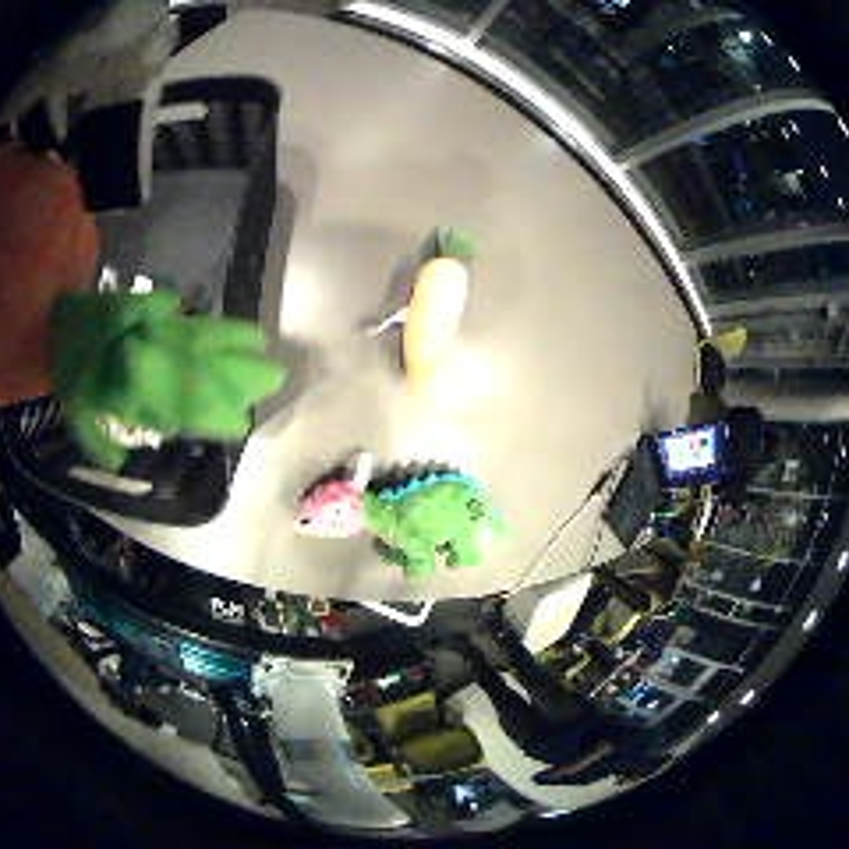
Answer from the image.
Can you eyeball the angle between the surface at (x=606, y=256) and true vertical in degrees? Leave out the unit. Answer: 90
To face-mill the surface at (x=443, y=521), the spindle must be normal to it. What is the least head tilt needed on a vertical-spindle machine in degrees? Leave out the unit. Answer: 17
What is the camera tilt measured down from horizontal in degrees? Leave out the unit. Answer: 63
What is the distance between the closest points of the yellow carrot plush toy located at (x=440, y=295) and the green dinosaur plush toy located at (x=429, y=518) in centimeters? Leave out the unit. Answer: 9.1
